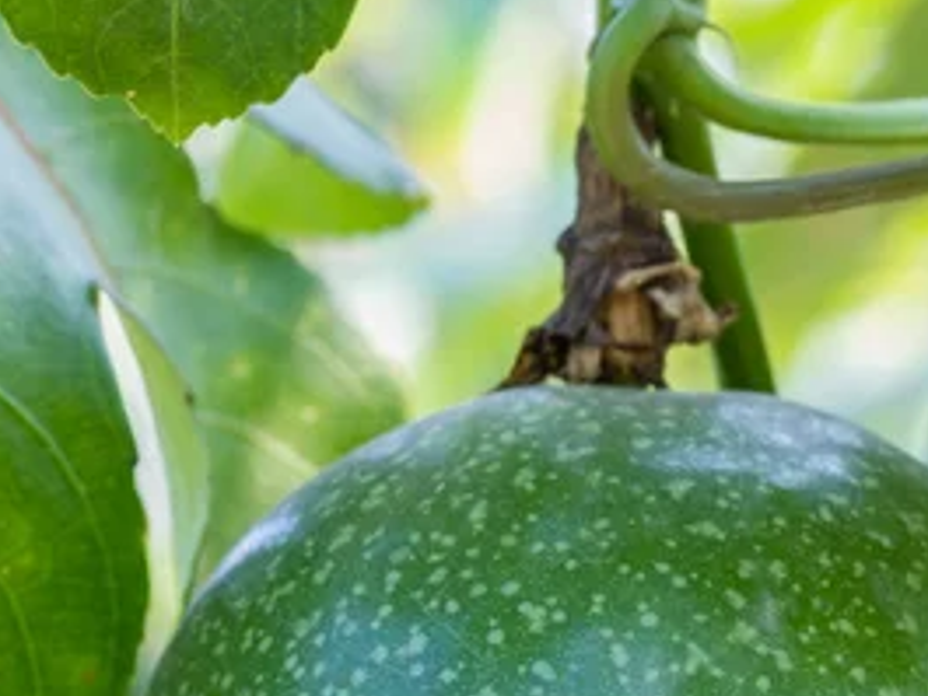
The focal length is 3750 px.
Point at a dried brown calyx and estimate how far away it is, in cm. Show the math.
Pixel: (618, 292)
Endpoints: (586, 134), (607, 382)
Size in the image = √((607 − 586)² + (382 − 134)²) = 249 px
Real size ≈ 1.6 cm
Depth = focal length × real size ÷ size in the image = 3750 × 1.6 ÷ 249 = 24.1 cm
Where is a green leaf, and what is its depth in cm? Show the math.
Pixel: (313, 173)
Endpoints: (222, 159), (425, 194)
Size in the image = √((425 − 222)² + (194 − 159)²) = 206 px
Real size ≈ 1.6 cm
Depth = focal length × real size ÷ size in the image = 3750 × 1.6 ÷ 206 = 29.1 cm
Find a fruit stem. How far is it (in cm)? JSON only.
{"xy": [716, 190], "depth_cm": 22.8}
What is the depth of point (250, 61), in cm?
21.1
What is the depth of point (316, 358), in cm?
27.5
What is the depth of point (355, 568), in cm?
22.6
